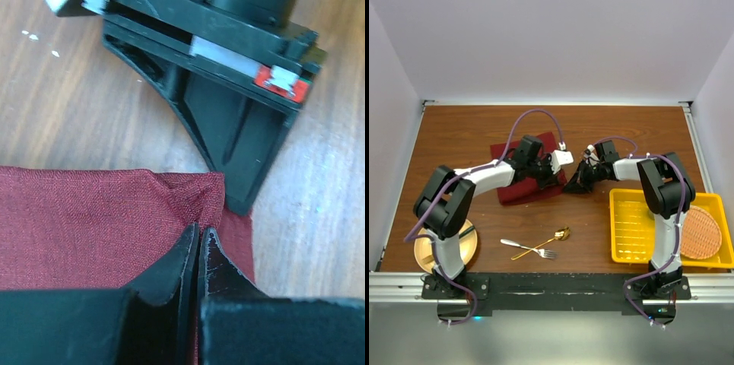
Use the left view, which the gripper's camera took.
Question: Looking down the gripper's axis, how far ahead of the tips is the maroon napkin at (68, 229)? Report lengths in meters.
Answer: Roughly 0.020 meters.

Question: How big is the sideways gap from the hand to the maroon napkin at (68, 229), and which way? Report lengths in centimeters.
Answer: 8.3 centimeters left.

